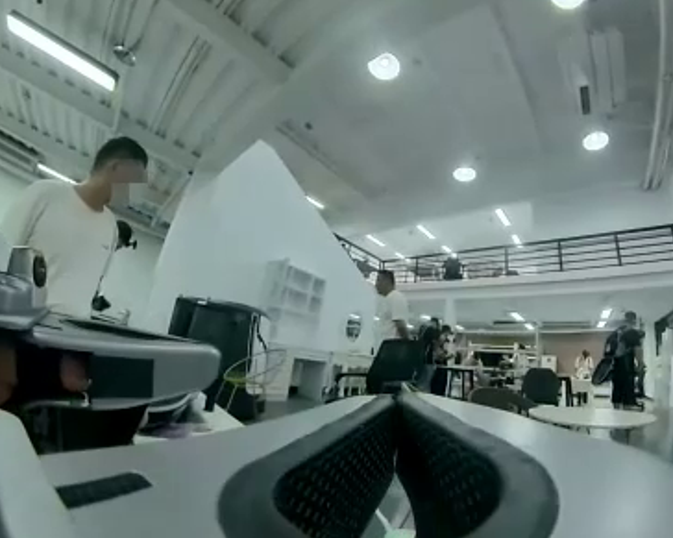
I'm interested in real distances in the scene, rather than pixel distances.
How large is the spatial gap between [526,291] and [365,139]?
16.055 feet

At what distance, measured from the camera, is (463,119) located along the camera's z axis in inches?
184.28

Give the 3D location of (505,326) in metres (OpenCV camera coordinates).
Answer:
(3.936, 1.426, 5.724)

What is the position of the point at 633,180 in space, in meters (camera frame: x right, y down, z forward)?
(6.082, -1.863, 3.575)

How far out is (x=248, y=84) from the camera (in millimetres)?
1939

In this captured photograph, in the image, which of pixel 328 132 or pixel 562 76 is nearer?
pixel 562 76

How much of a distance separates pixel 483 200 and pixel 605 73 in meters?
4.121

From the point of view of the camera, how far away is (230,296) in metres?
3.434

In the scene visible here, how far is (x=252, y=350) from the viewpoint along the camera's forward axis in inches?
102.49

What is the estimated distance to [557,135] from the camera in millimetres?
4090

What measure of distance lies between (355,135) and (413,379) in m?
5.639

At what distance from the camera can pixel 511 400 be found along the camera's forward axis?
1.456 meters

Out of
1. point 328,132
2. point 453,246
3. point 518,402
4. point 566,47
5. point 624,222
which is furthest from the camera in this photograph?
point 453,246

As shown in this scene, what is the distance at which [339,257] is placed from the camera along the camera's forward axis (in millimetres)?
5176

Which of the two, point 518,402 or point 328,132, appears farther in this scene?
point 328,132

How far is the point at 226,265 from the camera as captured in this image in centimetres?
339.6

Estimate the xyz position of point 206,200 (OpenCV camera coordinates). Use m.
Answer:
(-1.418, -0.712, 2.936)

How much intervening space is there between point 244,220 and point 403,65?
3.676 metres

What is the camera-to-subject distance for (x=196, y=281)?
3.036 metres

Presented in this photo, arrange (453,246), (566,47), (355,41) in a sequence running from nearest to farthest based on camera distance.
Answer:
(355,41) → (566,47) → (453,246)

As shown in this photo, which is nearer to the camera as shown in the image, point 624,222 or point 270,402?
point 270,402

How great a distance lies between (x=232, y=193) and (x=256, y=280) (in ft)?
3.790

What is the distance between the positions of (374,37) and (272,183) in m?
3.080
